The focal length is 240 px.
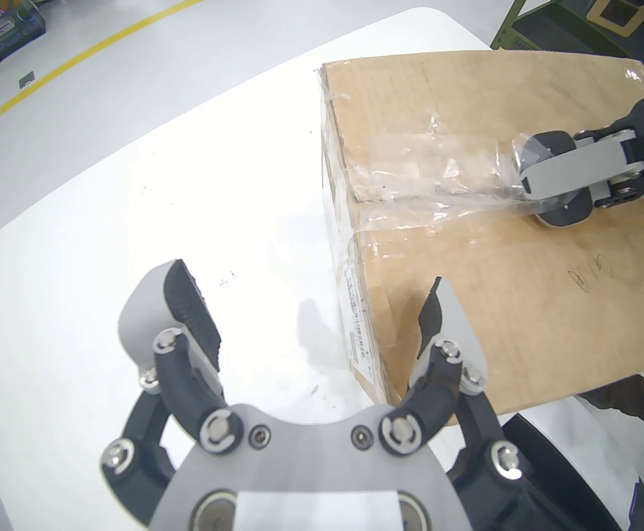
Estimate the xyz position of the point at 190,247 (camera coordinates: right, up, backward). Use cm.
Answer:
(-16.2, 2.8, -31.5)

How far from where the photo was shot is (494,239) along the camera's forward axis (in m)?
0.137

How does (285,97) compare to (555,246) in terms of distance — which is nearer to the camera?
(555,246)

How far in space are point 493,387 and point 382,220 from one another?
10.5cm

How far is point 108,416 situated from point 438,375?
0.369m

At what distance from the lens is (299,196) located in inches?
12.97

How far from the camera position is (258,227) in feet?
1.048

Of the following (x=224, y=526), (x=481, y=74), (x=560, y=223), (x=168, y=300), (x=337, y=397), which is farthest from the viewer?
(x=337, y=397)

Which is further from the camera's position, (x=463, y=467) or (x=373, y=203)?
(x=373, y=203)

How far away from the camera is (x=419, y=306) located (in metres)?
0.130

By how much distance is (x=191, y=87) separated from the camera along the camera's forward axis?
1193mm

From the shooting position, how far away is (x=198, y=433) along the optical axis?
6.2 cm

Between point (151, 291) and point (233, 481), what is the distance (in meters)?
0.069

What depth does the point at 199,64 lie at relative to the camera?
4.063 feet

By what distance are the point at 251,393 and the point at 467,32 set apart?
2.260ft

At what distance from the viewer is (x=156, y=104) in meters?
1.170

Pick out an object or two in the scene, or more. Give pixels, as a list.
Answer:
- white printed label [357, 321]

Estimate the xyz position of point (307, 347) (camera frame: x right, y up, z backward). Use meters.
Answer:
(-0.007, -0.092, -0.280)
